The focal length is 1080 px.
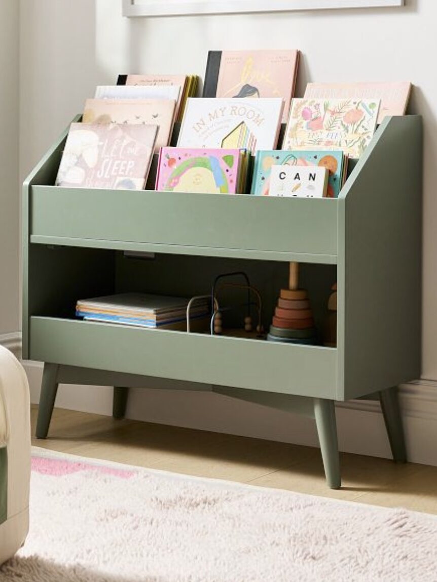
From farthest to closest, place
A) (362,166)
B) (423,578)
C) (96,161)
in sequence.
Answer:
(96,161) → (362,166) → (423,578)

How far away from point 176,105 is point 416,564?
146 cm

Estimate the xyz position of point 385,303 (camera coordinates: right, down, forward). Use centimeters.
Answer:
(40, 3, 257)

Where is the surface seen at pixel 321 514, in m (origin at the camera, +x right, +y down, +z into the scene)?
(0.21, 0.46, 2.24)

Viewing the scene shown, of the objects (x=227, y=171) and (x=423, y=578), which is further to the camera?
(x=227, y=171)

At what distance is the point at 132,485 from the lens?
244 cm

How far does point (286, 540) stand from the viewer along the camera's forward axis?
2.07 meters

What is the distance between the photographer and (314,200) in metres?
2.46

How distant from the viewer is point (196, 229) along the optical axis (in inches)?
104

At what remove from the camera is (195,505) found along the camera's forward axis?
229 cm

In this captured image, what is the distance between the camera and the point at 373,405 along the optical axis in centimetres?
281

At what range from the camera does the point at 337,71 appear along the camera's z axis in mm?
2770

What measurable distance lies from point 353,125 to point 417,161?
183 millimetres

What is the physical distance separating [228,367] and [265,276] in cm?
38

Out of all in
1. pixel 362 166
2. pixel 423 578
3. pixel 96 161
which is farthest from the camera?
pixel 96 161

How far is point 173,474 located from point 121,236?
623 mm

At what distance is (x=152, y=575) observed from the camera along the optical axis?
1.90 metres

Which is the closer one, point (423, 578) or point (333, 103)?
point (423, 578)

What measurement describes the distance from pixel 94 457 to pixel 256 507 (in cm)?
62

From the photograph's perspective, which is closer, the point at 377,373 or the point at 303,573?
the point at 303,573

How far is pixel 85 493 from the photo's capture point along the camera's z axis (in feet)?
7.78

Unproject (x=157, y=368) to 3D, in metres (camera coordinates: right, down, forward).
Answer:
(-0.15, 0.20, 2.73)

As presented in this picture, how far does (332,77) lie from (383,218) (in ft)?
1.49
